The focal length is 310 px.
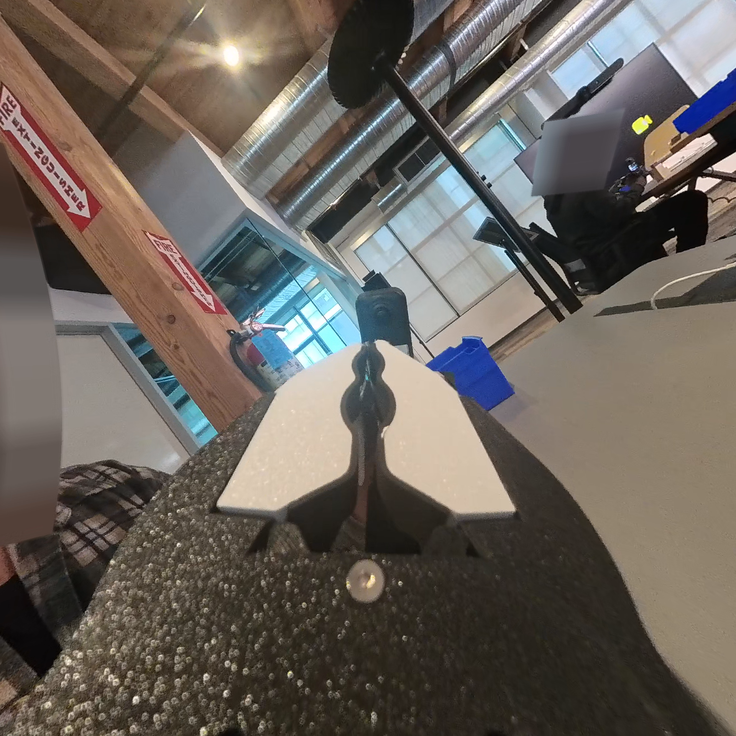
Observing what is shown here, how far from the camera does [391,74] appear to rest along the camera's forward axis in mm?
1176

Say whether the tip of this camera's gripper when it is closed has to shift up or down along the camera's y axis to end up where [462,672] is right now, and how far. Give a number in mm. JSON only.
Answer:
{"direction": "down", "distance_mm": 49}

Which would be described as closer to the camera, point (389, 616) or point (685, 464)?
point (389, 616)

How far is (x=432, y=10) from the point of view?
7.408 ft

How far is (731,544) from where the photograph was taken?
0.470 ft

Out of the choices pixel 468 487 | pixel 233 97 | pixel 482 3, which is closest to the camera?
pixel 468 487

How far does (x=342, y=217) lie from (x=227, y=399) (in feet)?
14.208

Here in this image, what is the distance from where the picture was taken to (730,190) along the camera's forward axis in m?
3.678

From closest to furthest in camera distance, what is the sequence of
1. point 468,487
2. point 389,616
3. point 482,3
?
point 389,616
point 468,487
point 482,3

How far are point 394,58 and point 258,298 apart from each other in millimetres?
3324

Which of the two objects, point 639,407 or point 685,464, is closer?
point 685,464

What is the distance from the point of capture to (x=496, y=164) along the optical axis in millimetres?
4732

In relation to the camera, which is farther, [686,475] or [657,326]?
[657,326]

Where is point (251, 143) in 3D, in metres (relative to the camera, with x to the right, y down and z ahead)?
(-0.916, -1.761, 2.422)

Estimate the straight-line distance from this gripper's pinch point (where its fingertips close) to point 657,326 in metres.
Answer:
0.414

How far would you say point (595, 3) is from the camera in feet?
12.079

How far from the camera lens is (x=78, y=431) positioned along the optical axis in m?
1.632

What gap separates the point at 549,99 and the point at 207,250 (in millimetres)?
5062

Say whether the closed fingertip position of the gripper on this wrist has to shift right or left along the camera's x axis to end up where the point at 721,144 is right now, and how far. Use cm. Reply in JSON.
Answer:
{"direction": "right", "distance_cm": 159.5}

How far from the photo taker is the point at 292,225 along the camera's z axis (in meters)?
3.351

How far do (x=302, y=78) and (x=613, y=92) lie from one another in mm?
3411

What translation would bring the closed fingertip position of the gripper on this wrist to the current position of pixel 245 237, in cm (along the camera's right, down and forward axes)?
(-121.0, -127.6, 290.7)

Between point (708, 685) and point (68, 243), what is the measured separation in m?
2.838

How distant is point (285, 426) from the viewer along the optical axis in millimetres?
83

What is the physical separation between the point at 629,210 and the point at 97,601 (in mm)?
2580

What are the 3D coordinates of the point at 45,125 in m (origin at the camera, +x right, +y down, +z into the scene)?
(-0.882, -0.665, 0.845)

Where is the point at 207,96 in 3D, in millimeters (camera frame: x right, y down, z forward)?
(-1239, -2098, 2385)
